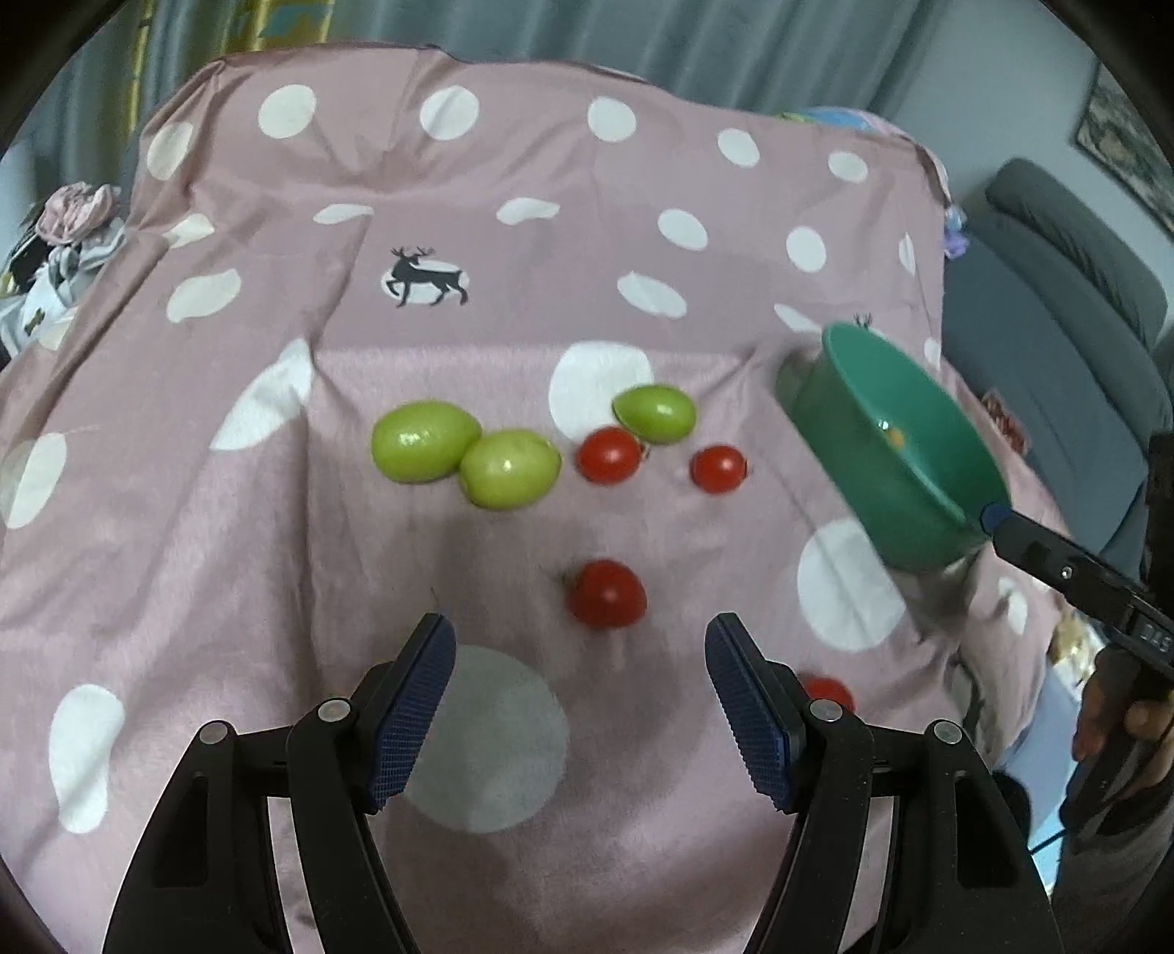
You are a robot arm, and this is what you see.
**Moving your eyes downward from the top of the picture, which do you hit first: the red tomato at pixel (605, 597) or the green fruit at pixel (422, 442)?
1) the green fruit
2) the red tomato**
1

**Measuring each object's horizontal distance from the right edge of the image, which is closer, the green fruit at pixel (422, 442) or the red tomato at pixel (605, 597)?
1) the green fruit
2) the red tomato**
2

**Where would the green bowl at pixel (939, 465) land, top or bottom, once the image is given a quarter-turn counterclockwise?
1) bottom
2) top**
2

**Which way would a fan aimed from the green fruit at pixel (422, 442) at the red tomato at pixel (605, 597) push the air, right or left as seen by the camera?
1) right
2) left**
1

